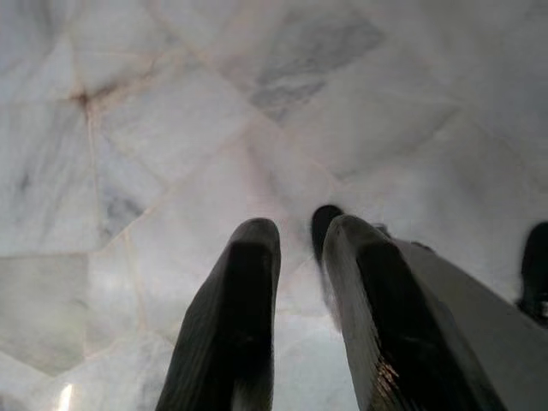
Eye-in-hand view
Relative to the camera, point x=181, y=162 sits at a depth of 0.672 metres.
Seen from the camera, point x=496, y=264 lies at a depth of 0.604 metres.
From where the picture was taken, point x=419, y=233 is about 0.620 metres away.
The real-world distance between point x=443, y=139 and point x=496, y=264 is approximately 0.236 metres.
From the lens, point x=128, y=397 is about 0.698 metres away.
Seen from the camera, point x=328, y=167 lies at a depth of 0.637 metres.
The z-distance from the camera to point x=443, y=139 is 0.619 metres.
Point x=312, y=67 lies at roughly 0.639 metres from the camera.
